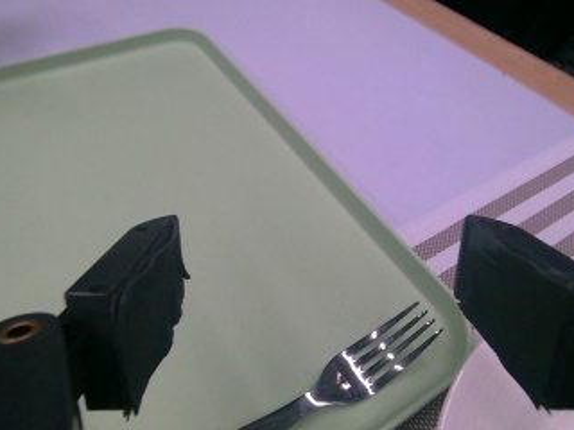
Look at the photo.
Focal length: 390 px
The camera is separated from point (305, 52) by 39.6 cm.
The distance from point (517, 124) to point (112, 391) is 36.6 cm.
From where the picture was taken, point (479, 147) is about 31.0 cm away.
Point (112, 391) appears at a camera distance of 6.6 cm.
The camera sees point (52, 181) at a depth of 26.0 cm.
Of point (269, 122) and point (187, 242), the camera is farther from point (269, 122).
